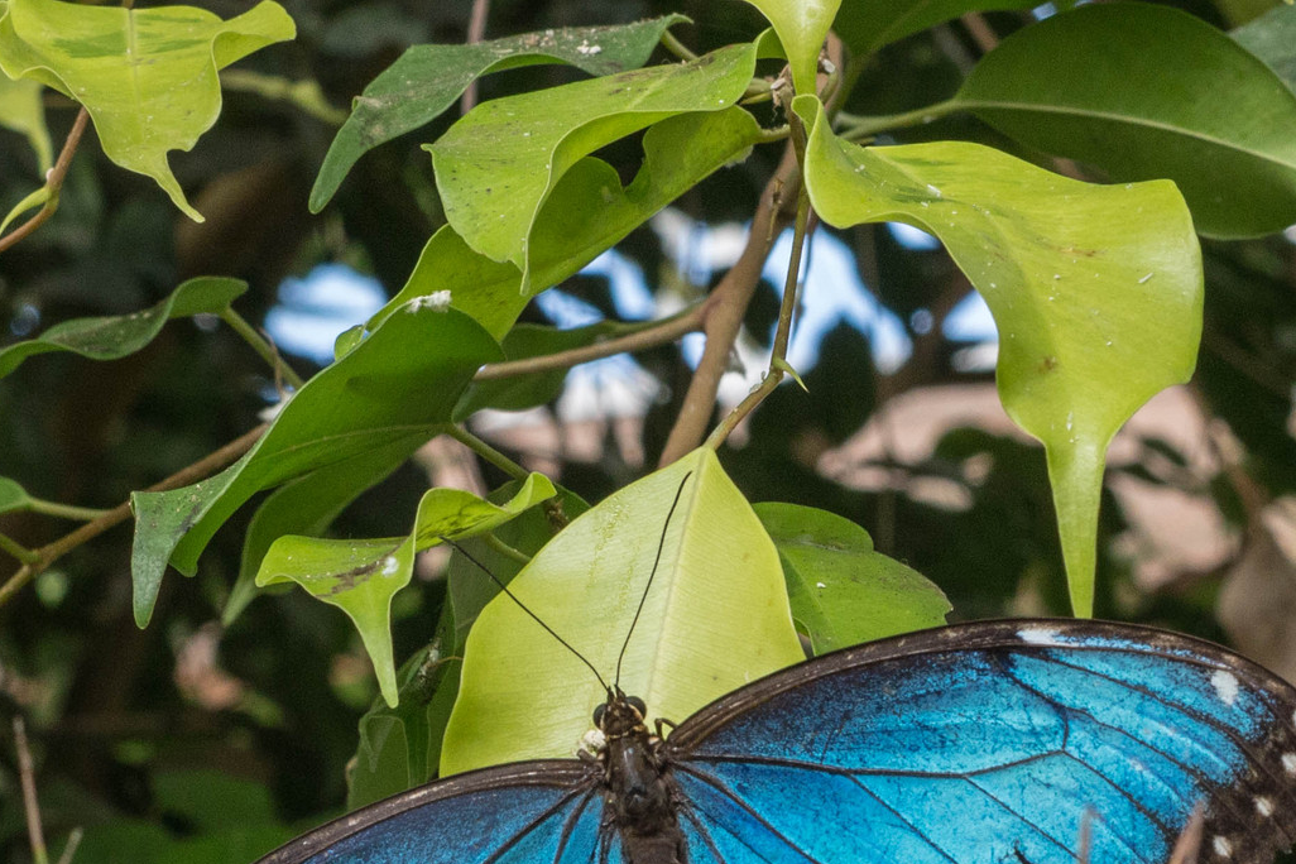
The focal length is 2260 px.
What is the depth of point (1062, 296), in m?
0.189
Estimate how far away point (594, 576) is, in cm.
19.9
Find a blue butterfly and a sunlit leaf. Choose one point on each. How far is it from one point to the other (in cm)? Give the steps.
Blue butterfly: at (725, 858), depth ≈ 22.2 cm
Sunlit leaf: at (1047, 289), depth ≈ 18.9 cm
Difference in the image plane ≈ 5.6 cm
Depth difference = 22.2 - 18.9 = 3.3 cm
Distance = √(difference in the image plane² + depth difference²) = √(5.6² + 3.3²) = 6.5 cm
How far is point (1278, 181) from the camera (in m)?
0.225
